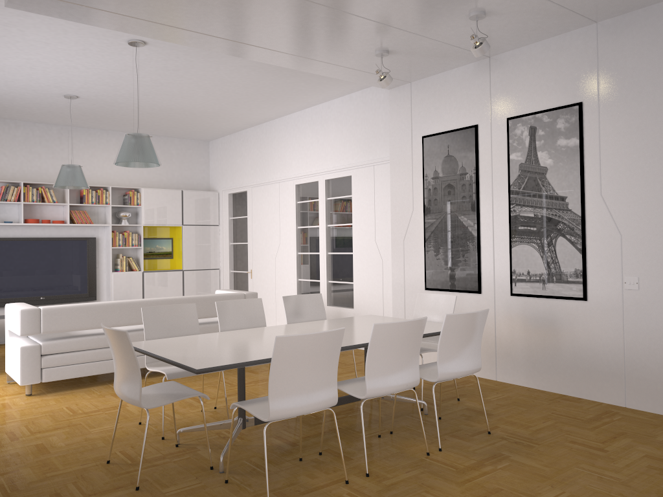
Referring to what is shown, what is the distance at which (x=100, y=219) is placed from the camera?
9894 millimetres

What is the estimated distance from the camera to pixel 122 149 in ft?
18.5

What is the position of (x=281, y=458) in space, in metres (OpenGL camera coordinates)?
(-0.33, -1.47, -3.80)

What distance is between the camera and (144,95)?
7.83m

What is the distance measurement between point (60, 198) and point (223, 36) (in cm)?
566

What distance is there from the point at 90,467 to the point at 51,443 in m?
0.67

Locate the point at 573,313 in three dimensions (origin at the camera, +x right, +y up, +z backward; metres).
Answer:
(2.20, -0.70, -5.21)

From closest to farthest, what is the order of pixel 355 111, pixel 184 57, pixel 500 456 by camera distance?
pixel 500 456 < pixel 184 57 < pixel 355 111

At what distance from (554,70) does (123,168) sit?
24.9ft

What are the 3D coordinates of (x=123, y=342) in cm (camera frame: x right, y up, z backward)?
(-124, -63, -341)

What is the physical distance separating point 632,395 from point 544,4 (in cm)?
330

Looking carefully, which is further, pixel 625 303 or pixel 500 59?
pixel 500 59

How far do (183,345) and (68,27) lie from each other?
11.2ft

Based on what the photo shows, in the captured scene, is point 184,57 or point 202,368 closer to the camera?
point 202,368

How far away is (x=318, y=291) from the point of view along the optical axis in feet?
28.1

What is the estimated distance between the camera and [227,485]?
11.1 feet

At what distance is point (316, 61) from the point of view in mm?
5973

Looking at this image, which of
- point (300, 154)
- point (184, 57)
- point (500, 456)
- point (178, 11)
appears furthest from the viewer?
point (300, 154)

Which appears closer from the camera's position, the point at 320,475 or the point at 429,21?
the point at 320,475

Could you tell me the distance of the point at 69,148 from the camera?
9.69 metres

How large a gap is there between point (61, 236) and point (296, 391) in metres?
7.68

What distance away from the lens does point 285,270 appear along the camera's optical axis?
30.1ft

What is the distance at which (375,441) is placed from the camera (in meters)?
4.09
